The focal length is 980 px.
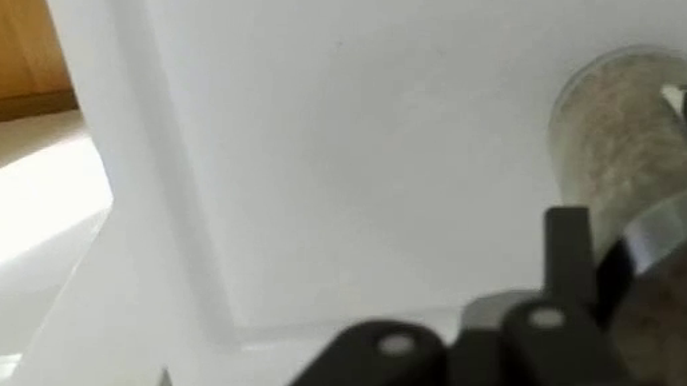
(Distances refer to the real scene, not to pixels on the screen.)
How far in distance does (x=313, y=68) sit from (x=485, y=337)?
0.384 ft

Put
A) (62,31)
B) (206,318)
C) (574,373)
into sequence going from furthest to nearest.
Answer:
(206,318), (62,31), (574,373)

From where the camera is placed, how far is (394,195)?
24.8 centimetres

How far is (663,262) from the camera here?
138 mm

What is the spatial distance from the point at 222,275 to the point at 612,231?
0.134 metres

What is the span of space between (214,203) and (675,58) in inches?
4.66

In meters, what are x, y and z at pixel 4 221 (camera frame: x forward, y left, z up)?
(1.090, 0.337, -0.028)

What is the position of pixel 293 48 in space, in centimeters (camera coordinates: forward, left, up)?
(23.1, 1.1, 3.3)

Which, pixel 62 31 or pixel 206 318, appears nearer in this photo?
pixel 62 31

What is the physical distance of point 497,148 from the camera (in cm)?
23.9

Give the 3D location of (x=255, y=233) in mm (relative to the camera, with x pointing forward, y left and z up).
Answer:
(257, 21, -10)

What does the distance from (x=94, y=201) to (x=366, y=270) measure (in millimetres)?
862

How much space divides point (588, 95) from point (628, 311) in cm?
7.8

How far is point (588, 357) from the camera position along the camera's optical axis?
11.3cm

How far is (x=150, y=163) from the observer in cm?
25.0

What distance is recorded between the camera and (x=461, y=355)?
12.5 centimetres

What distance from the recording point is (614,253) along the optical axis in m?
0.149

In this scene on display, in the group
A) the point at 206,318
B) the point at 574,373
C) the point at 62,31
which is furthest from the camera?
the point at 206,318

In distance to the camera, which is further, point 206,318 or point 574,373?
point 206,318

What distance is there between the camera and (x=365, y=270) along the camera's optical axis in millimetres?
260

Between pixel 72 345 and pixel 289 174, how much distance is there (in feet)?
1.258

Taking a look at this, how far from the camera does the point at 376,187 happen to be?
24.7 centimetres
